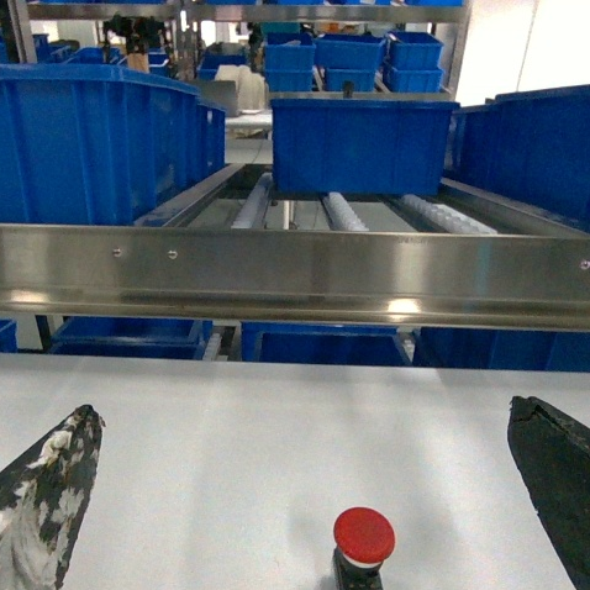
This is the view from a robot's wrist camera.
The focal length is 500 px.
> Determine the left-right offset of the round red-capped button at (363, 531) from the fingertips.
Right by 2.1 inches
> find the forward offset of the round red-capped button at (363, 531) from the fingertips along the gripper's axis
Approx. 4.8 inches
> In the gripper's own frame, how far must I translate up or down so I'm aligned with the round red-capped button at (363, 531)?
Down by 8.3 inches
